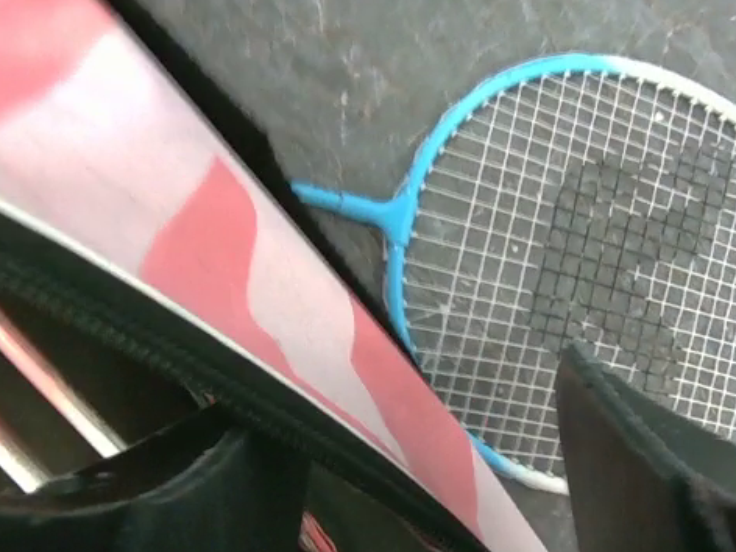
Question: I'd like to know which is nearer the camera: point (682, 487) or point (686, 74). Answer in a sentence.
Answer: Weighing point (682, 487) against point (686, 74) for camera distance, the nearer is point (682, 487).

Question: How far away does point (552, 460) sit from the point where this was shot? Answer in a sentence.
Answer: The camera sees point (552, 460) at a depth of 294mm.

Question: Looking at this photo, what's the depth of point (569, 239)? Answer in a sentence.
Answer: Point (569, 239) lies at roughly 293mm from the camera.

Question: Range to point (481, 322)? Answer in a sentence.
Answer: The distance from the camera to point (481, 322) is 289mm.

